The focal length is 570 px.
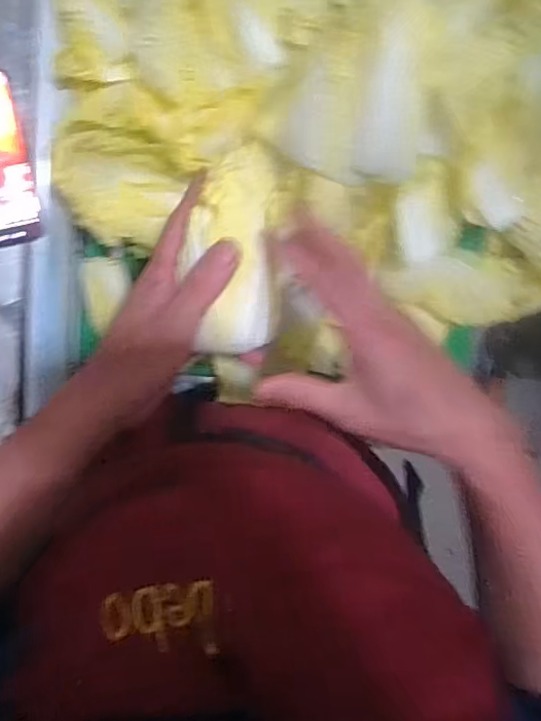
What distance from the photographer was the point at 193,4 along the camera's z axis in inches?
20.01

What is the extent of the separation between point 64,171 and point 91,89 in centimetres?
8.5

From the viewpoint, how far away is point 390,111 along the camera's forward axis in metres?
0.486

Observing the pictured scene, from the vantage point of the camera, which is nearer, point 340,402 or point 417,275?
point 340,402

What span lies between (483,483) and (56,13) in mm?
525

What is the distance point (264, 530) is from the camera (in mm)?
359

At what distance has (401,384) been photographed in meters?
0.362

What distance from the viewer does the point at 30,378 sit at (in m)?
0.565

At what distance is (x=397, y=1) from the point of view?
43.8 centimetres

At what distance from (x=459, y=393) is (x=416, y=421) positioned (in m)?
0.031

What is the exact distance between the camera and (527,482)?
0.373 metres

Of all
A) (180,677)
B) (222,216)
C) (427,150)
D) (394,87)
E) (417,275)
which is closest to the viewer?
(180,677)

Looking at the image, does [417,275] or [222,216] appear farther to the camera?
[417,275]

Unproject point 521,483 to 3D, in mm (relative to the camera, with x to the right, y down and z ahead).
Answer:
(153, 73, 369)

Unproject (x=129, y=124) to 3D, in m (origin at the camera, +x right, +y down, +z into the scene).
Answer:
(-0.137, -0.229, 0.527)

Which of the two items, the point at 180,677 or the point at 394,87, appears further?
the point at 394,87

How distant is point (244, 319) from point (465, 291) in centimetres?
32.3

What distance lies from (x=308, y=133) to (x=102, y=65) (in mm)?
204

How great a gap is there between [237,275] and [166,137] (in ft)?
0.831

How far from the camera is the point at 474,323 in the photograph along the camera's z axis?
60.9 centimetres

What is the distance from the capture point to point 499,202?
0.610 meters

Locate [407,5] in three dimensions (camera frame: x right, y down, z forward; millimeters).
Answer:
(110, -285, 438)

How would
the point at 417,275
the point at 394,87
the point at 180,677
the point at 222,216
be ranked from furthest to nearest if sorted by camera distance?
the point at 417,275 > the point at 394,87 > the point at 222,216 > the point at 180,677
